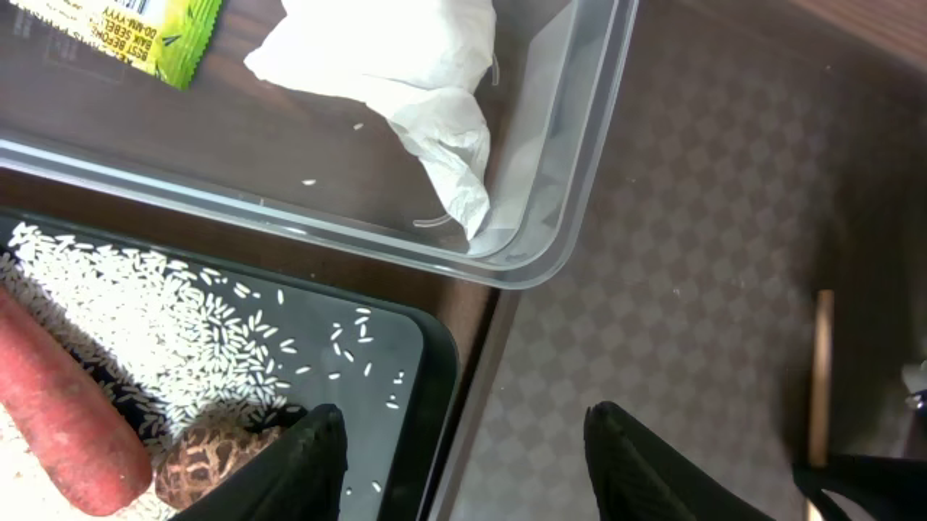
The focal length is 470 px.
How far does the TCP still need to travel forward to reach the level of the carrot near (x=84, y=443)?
5.7 centimeters
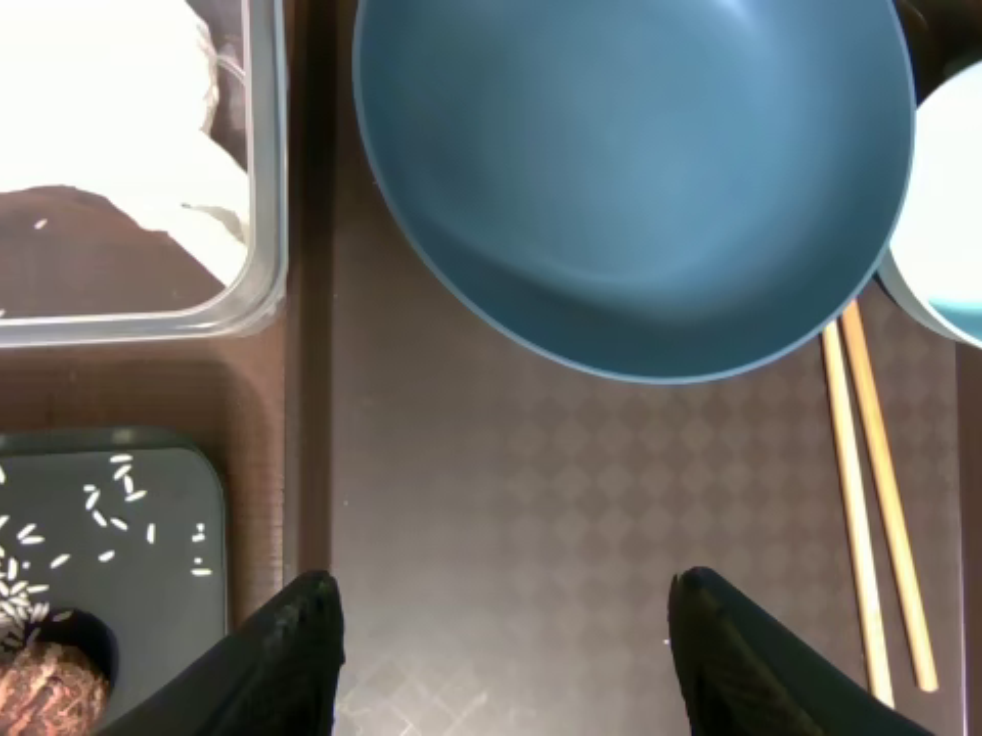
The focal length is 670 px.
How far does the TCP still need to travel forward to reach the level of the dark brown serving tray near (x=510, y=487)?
13.9 centimeters
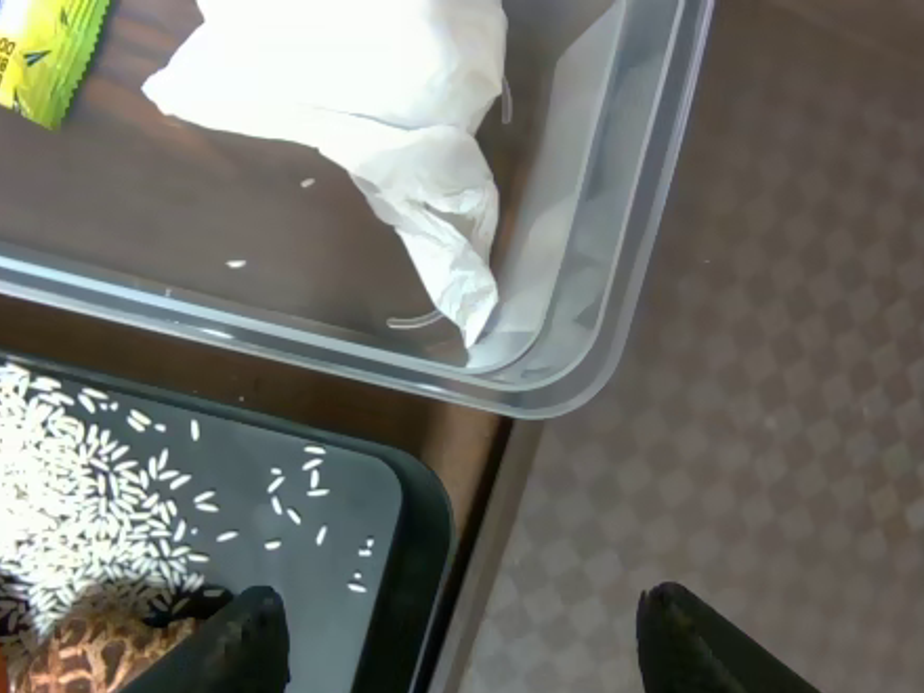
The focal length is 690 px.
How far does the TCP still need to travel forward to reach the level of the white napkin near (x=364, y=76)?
15.3 centimeters
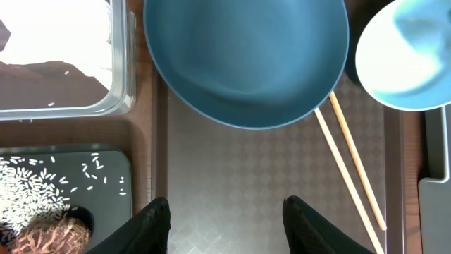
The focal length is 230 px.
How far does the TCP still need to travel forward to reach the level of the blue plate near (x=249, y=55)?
20.2 centimeters
